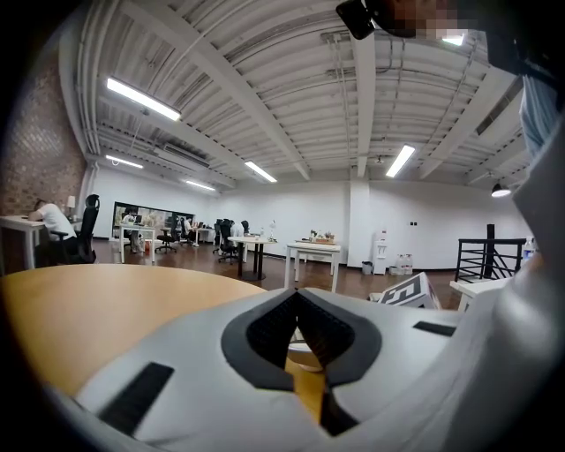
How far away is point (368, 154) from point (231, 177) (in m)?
4.385

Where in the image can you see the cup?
(303, 355)

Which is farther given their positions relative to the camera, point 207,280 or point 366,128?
point 366,128

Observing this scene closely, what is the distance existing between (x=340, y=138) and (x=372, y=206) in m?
2.024

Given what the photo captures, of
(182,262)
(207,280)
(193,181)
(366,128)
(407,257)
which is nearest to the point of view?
(207,280)

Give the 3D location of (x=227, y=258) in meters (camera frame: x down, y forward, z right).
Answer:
(0.882, 3.129, -1.584)

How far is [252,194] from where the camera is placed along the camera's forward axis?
4.466 metres

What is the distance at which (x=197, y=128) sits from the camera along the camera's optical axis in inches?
79.43

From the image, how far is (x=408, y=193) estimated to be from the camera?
297.2cm

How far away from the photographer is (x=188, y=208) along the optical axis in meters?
4.083

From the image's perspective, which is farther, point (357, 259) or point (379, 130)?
point (357, 259)

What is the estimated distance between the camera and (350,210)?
11.657ft

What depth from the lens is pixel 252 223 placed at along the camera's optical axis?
436.5 centimetres

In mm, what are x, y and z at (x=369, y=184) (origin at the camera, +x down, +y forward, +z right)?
(-1088, 3347, 2238)

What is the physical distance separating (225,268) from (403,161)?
394.7 centimetres

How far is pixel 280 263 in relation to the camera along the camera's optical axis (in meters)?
3.272

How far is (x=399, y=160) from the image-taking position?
6.040ft

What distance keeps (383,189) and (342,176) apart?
125.4 cm
